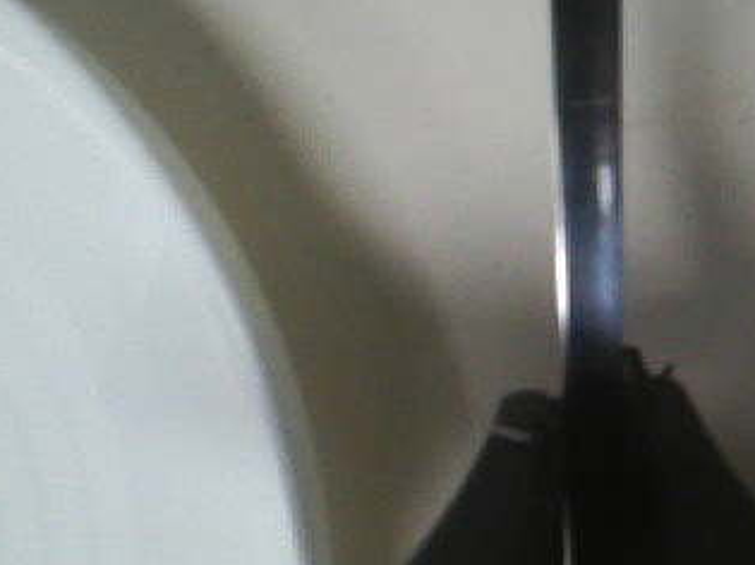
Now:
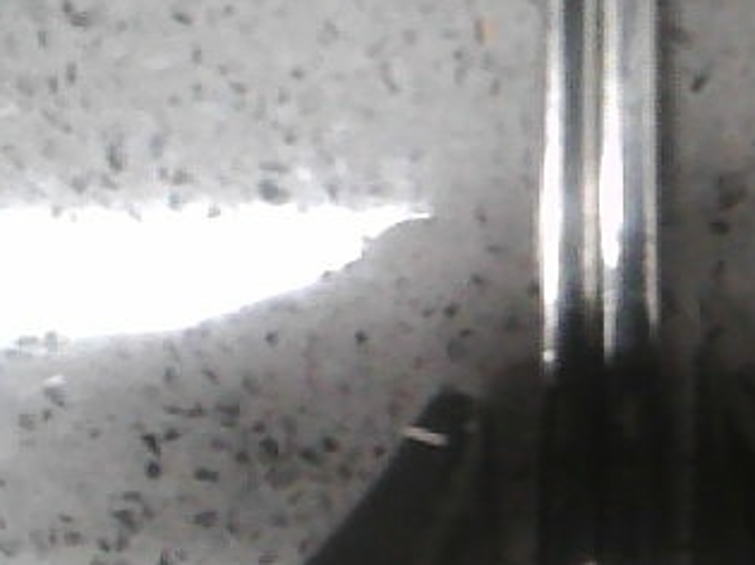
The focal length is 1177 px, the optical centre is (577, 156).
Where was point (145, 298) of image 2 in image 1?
out of view
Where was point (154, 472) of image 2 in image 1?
out of view
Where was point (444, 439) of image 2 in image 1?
on the gripper
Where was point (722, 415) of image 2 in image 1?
on the gripper
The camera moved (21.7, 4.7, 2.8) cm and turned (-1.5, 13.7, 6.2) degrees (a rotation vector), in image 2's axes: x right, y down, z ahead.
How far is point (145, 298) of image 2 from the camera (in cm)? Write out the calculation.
Same point in image 1: out of view, so can't triangulate
Depth by eye ≈ 12.2 cm
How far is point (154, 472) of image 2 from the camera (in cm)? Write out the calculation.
Same point in image 1: out of view, so can't triangulate
Depth by eye ≈ 12.4 cm
